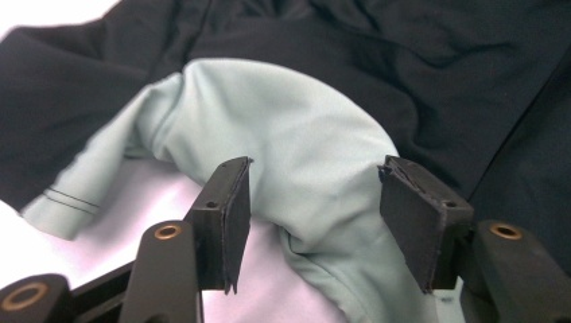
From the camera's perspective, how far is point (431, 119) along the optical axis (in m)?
0.162

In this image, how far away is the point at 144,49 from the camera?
0.181 m

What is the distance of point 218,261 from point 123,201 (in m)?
0.088

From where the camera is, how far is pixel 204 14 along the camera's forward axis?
0.647ft

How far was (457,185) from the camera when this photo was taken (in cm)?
13.2

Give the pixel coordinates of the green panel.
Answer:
[303, 155]

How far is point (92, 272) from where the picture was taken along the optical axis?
117 mm

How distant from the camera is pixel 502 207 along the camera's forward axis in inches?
4.96

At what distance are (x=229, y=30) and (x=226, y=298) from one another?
0.521 ft

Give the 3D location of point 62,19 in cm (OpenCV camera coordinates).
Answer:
(-15.8, -10.1, 20.5)

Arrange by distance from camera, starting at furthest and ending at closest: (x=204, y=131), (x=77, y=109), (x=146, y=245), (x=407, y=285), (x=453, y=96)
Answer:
(x=453, y=96) → (x=77, y=109) → (x=204, y=131) → (x=407, y=285) → (x=146, y=245)

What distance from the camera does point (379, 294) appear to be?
0.095 meters

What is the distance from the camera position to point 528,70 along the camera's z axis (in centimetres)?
17.3

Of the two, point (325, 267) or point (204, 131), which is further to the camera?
point (204, 131)

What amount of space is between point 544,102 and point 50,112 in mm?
264

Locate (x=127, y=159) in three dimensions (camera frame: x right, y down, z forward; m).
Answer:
(-0.077, -0.001, 0.141)

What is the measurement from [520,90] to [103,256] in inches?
9.06
